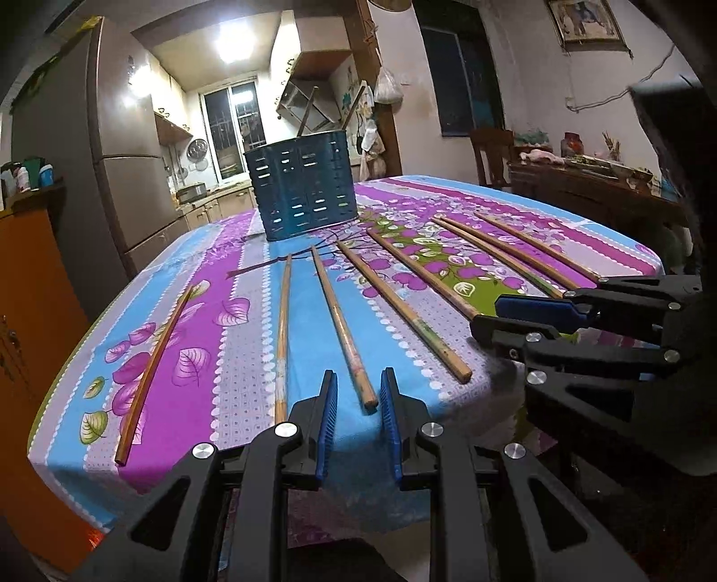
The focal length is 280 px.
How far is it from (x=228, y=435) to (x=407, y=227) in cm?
30.3

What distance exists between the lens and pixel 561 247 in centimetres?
23.4

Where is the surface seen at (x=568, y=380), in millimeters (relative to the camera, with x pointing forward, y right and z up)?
(65, 66, -24)

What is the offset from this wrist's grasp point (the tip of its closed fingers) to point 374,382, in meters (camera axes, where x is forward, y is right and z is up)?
(0.005, 0.009, -0.004)

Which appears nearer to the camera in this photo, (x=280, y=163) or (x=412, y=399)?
(x=412, y=399)

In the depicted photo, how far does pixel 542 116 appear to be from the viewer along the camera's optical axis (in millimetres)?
1471

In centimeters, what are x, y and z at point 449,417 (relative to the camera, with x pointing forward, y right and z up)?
(11.9, 4.4, -5.3)

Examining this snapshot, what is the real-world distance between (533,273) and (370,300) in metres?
0.140

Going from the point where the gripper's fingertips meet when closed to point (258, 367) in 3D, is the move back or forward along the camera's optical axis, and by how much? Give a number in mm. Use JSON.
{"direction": "forward", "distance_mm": 28}

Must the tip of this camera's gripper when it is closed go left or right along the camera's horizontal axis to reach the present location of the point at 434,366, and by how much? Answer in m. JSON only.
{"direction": "right", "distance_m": 0.040}

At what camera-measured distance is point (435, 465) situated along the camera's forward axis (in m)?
0.064

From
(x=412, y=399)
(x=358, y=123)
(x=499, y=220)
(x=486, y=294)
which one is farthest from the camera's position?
(x=358, y=123)

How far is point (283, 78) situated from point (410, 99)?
4.502 feet

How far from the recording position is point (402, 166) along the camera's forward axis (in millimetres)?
1532

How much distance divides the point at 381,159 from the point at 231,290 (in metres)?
1.592

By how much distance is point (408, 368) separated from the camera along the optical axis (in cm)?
14.0

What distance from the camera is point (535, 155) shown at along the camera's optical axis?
99.2 centimetres

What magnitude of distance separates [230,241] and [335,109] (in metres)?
2.254

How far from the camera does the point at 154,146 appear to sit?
881 millimetres

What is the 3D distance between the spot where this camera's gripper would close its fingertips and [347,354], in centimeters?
2.4

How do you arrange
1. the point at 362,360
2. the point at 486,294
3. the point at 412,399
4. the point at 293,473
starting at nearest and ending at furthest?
the point at 293,473, the point at 412,399, the point at 362,360, the point at 486,294

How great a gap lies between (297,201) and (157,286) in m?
0.249

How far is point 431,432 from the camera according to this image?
2.93 inches

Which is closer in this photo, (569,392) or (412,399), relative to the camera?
(569,392)

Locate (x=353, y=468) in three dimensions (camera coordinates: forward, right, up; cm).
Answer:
(11.3, -0.2, -7.6)

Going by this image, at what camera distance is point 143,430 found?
0.119 metres

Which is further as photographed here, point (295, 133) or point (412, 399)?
point (295, 133)
